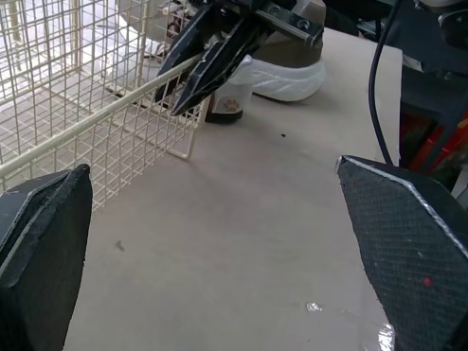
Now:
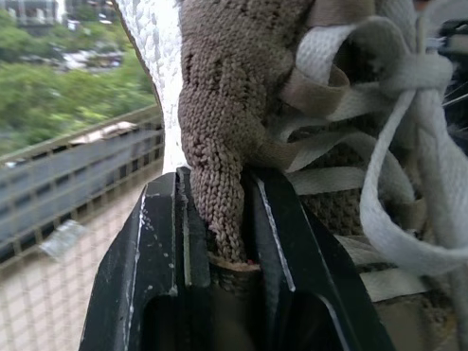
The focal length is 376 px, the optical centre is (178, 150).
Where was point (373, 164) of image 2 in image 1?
out of view
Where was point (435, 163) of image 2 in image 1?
out of view
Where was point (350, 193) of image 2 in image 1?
out of view
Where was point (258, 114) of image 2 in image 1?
out of view
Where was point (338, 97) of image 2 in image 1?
out of view
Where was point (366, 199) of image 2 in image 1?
out of view
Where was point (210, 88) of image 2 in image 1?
out of view
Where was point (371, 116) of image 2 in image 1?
out of view
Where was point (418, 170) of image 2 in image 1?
out of view
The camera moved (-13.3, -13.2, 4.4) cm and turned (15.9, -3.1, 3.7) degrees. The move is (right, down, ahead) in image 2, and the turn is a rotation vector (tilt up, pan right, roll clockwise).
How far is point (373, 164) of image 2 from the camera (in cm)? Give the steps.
Same point in image 1: out of view, so can't triangulate
Depth ≈ 7.8 cm
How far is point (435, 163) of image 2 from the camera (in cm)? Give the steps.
Same point in image 1: out of view, so can't triangulate
Depth ≈ 8.6 cm
